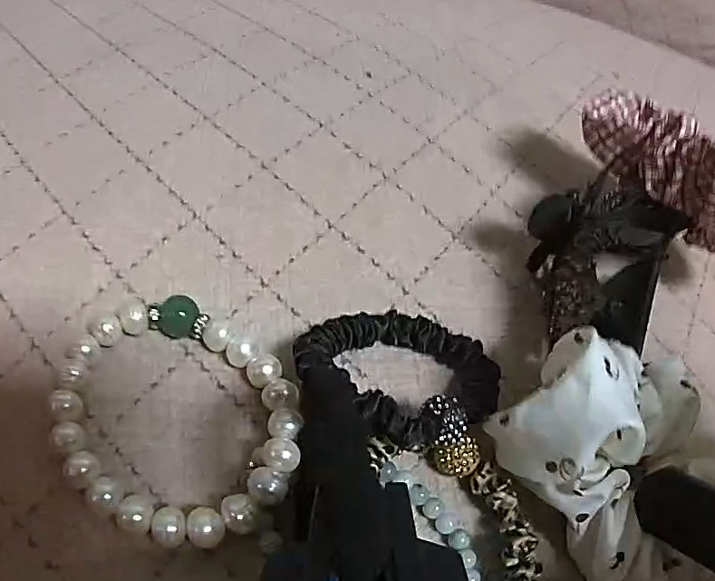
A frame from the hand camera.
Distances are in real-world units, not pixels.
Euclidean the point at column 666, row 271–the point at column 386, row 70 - 16.1 centimetres.
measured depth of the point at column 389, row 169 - 21.3 centimetres.
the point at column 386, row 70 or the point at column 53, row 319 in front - The point at column 53, row 319.
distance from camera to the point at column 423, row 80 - 25.9 centimetres.
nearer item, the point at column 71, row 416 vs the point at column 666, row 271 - The point at column 71, row 416.
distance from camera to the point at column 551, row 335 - 17.8 centimetres.
